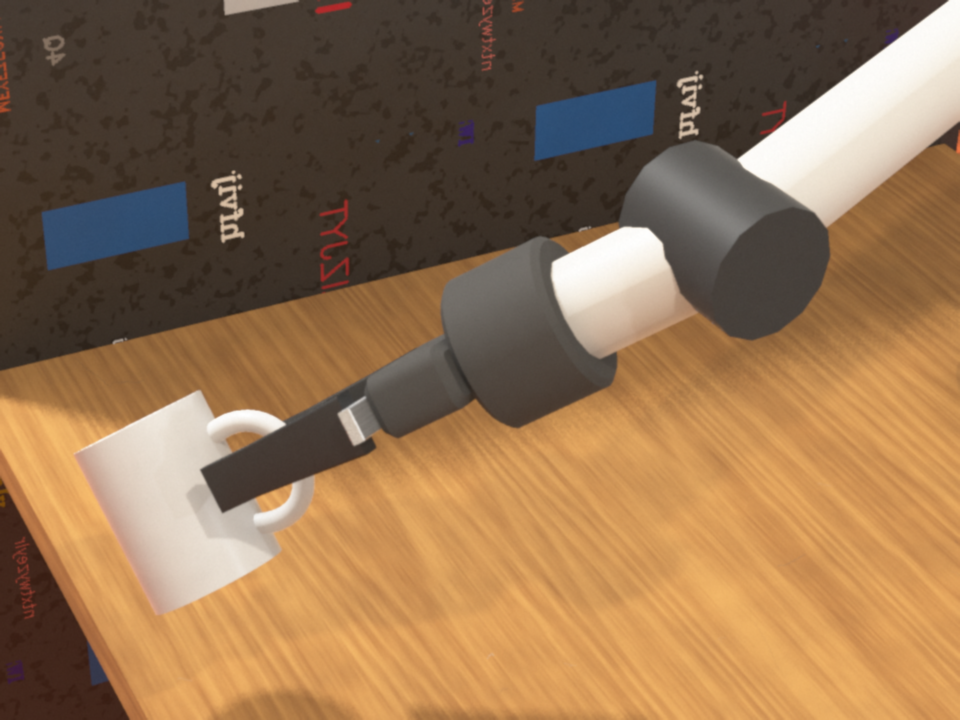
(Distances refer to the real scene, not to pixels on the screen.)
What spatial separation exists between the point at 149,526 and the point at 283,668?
14.4 cm

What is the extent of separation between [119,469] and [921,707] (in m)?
0.408

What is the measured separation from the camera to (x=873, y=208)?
1511mm

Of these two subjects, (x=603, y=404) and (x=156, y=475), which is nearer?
(x=156, y=475)

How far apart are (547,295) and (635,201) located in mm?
54

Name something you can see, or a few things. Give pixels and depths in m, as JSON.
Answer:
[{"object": "mug", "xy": [181, 503], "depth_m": 1.000}]

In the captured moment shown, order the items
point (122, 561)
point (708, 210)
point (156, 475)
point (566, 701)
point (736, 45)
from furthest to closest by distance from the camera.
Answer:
point (736, 45), point (122, 561), point (566, 701), point (156, 475), point (708, 210)

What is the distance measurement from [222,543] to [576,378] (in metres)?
0.186

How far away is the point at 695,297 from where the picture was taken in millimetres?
909

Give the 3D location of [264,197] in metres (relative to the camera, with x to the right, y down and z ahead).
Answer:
(-0.130, -0.098, 1.352)

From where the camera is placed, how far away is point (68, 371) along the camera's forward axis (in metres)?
1.330

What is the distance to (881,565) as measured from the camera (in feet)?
3.895

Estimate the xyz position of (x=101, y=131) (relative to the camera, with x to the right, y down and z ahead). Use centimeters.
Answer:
(-21.7, -13.1, 127.9)

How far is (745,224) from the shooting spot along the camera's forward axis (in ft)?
2.919

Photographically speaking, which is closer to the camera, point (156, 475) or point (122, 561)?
point (156, 475)

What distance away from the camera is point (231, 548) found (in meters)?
1.005

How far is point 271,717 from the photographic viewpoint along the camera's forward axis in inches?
42.57

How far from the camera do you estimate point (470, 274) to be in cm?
95.7
